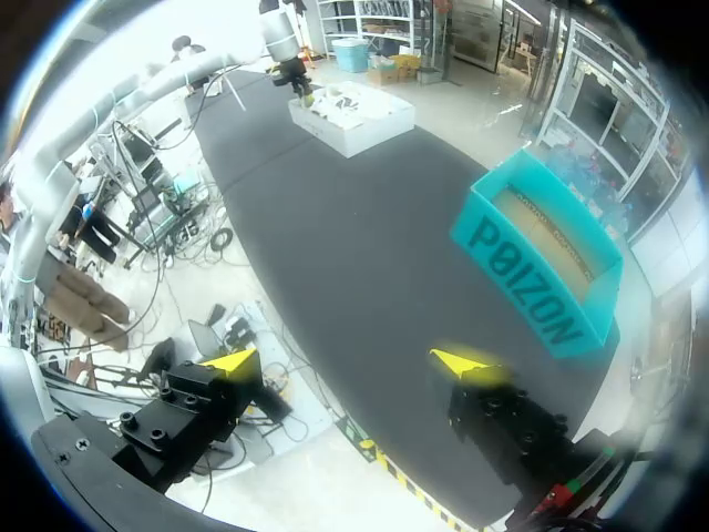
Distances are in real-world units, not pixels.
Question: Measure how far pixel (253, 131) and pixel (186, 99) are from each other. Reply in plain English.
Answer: The real-world distance between pixel (253, 131) and pixel (186, 99) is approximately 1.92 meters.

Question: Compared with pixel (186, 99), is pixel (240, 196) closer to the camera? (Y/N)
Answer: Y.

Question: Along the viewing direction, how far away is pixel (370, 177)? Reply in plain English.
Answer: From where the picture was taken, pixel (370, 177) is about 0.60 meters away.

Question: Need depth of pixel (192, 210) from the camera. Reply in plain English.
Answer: The range from the camera to pixel (192, 210) is 1.65 meters.

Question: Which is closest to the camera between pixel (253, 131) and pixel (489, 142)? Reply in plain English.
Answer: Between pixel (253, 131) and pixel (489, 142), the one that comes first in depth is pixel (253, 131).

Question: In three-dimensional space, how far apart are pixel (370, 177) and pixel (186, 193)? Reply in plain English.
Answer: The actual distance between pixel (370, 177) and pixel (186, 193) is close to 1.99 meters.

